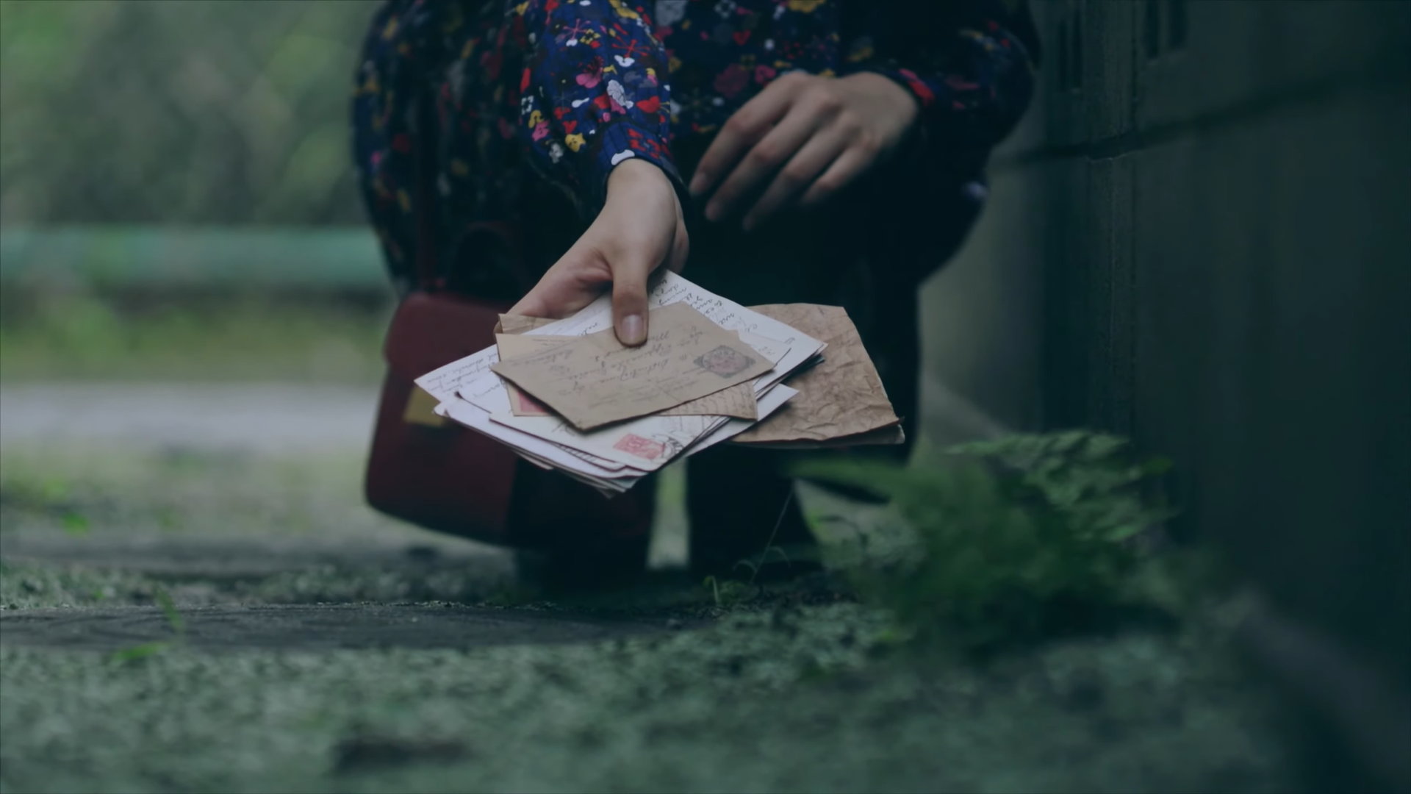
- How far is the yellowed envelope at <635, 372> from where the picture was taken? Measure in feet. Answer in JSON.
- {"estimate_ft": 4.1}
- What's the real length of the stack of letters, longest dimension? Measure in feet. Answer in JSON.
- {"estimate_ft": 0.9}
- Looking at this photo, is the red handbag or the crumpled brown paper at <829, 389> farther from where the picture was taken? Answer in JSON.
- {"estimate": "red handbag"}
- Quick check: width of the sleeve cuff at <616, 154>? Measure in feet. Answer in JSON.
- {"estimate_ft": 0.2}
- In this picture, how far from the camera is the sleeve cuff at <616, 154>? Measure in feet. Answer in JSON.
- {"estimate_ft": 4.4}
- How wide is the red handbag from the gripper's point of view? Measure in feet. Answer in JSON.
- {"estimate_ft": 0.7}
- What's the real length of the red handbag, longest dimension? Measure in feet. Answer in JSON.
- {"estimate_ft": 1.0}
